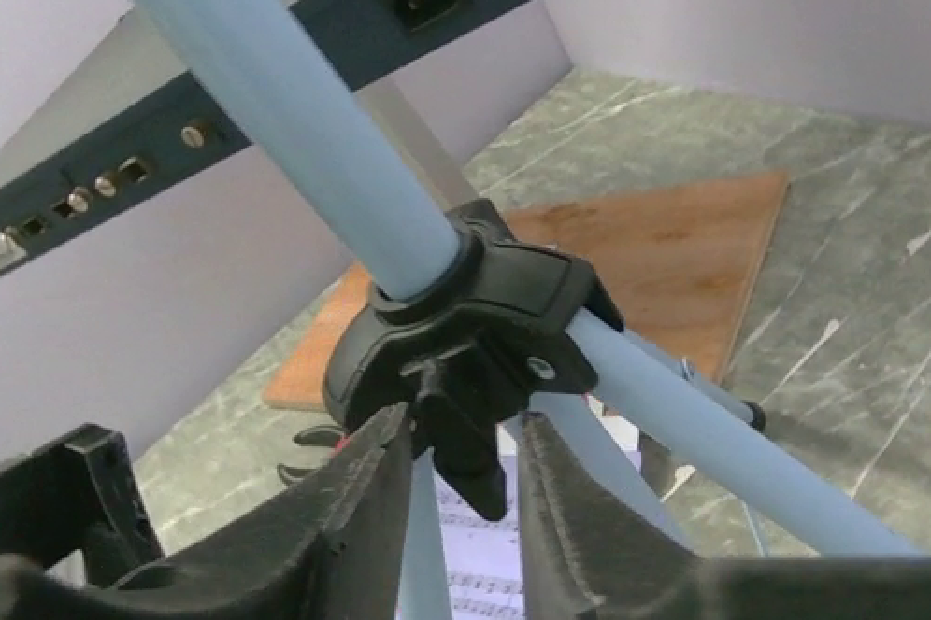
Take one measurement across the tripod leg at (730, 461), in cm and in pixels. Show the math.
Real size ≈ 1.2 cm
Edges: (716, 481), (751, 432)
Size in pixels = √((751 - 716)² + (481 - 432)²) = 60 px
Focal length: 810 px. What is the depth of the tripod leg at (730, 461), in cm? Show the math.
Depth = focal length × real size / size in pixels = 810 × 1.2 / 60 = 16.2 cm
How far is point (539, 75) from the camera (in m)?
0.897
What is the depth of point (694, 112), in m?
0.711
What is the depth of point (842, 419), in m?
0.430
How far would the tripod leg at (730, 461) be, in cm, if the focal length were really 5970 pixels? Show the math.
Depth = focal length × real size / size in pixels = 5970 × 1.2 / 60 = 119.4 cm
